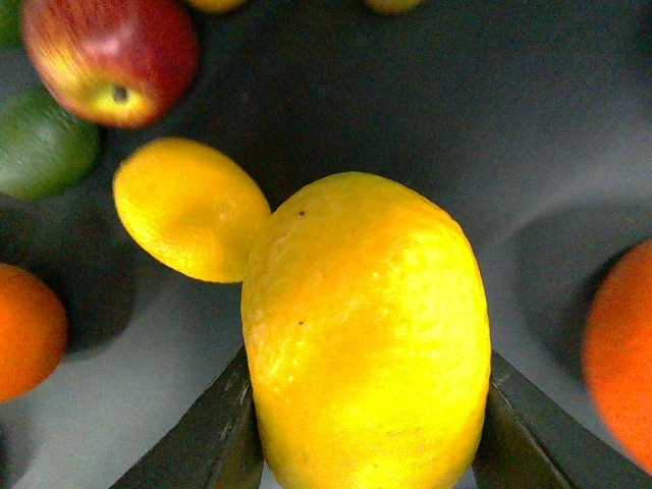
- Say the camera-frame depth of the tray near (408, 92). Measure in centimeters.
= 20.6
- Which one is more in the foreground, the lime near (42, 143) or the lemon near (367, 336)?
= lemon
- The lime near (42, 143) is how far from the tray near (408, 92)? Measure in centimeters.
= 20.2
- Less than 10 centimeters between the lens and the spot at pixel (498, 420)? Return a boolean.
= true
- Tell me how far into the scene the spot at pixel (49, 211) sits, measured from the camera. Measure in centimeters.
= 28.5
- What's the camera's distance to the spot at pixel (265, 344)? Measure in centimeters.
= 7.3
